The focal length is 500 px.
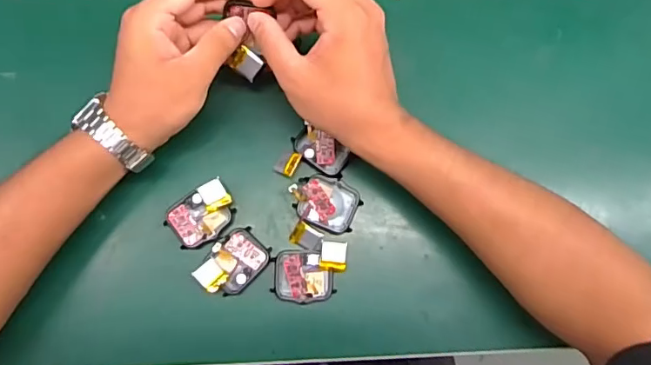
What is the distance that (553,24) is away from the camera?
423mm

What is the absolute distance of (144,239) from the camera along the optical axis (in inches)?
14.88

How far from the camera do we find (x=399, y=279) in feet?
1.28

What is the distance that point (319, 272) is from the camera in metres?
0.38

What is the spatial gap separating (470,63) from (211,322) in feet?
0.97

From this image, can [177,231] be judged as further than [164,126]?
Yes

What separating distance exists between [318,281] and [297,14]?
19.8 cm

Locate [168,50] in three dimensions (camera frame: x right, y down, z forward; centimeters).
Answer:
(-10.2, -8.6, 32.7)

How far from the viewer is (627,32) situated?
42.3cm

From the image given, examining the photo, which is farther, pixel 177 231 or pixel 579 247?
pixel 177 231

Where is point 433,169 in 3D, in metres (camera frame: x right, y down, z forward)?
(0.071, -0.009, 0.330)

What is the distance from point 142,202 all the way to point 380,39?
214mm

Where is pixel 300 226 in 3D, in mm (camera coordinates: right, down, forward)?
(-19, 33, 380)

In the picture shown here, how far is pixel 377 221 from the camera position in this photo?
395mm

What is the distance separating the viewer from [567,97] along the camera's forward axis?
1.378 ft

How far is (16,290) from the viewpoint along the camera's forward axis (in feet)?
1.11

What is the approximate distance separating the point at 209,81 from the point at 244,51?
38 mm

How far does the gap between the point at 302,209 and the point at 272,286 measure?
2.44 inches

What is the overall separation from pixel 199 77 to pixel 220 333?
0.610 feet

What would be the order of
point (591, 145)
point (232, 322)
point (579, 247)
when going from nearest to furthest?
point (579, 247)
point (232, 322)
point (591, 145)

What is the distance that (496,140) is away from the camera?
417 millimetres

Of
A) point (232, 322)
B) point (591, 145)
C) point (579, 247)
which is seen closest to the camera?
point (579, 247)
